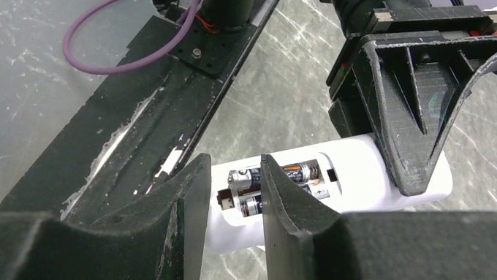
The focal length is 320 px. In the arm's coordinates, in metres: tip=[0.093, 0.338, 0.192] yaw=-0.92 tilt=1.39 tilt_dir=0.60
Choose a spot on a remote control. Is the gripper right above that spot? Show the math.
Remote control: pixel (369, 168)
Where the gripper would land: (229, 170)
Gap right in the picture ≈ 0.072 m
Gap up in the picture ≈ 0.003 m
Picture right, in the arm's axes = (cos(yaw), sin(yaw)) = (cos(-0.92), sin(-0.92)) = (0.606, -0.796)
Picture up, in the arm's axes = (-sin(yaw), cos(yaw)) = (0.796, 0.606)
Move = gap right * picture right + gap up * picture up = 0.072 * (0.606, -0.796) + 0.003 * (0.796, 0.606) = (0.046, -0.055) m
New position = tip + move = (0.093, 0.338) + (0.046, -0.055) = (0.139, 0.283) m
Distance to move = sqrt(0.046^2 + (-0.055)^2) = 0.072 m
Lined up (within 0.02 m)? 0.072 >= 0.02, so no
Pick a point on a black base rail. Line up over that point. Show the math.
Black base rail: pixel (150, 117)
Where the gripper would land: (229, 170)
Gap right in the picture ≈ -0.059 m
Gap up in the picture ≈ 0.121 m
Picture right, in the arm's axes = (cos(yaw), sin(yaw)) = (cos(-0.92), sin(-0.92)) = (0.606, -0.796)
Picture up, in the arm's axes = (-sin(yaw), cos(yaw)) = (0.796, 0.606)
Move = gap right * picture right + gap up * picture up = -0.059 * (0.606, -0.796) + 0.121 * (0.796, 0.606) = (0.061, 0.120) m
New position = tip + move = (0.093, 0.338) + (0.061, 0.120) = (0.154, 0.458) m
Distance to move = sqrt(0.061^2 + 0.120^2) = 0.135 m
Lined up already (within 0.02 m)? 0.135 >= 0.02, so no
